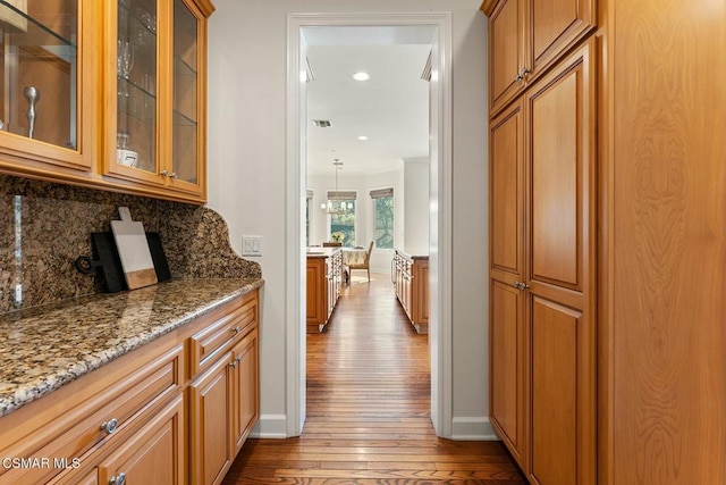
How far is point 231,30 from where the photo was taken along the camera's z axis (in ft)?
6.90

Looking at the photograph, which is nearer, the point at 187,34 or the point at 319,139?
the point at 187,34

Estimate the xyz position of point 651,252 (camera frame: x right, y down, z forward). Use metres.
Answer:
(0.76, 0.03, 0.99)

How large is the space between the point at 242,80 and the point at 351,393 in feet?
6.96

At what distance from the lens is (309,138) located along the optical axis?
656 centimetres

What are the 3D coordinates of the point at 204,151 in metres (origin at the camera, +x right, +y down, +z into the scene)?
(-0.86, -0.50, 2.06)

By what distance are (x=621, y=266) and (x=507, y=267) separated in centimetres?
75

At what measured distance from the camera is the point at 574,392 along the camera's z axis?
124 centimetres

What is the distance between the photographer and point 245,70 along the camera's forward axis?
2.10 m

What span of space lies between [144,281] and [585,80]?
1950 millimetres

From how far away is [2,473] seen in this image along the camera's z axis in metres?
0.62

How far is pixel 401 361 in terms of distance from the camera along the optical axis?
3320 mm

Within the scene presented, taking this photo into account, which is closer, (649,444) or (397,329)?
(649,444)

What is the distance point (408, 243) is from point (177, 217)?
6669 millimetres

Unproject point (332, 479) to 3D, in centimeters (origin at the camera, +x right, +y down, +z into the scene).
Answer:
(-14, 110, 175)

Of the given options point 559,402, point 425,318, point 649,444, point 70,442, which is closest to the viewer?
point 70,442

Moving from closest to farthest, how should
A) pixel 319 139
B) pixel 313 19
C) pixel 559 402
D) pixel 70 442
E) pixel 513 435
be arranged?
pixel 70 442 < pixel 559 402 < pixel 513 435 < pixel 313 19 < pixel 319 139

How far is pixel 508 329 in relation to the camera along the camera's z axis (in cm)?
176

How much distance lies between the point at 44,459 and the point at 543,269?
4.90 ft

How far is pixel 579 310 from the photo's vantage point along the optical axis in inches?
47.3

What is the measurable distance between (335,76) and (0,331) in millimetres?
3630

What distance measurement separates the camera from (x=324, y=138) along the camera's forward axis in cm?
662

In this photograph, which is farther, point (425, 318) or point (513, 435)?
point (425, 318)
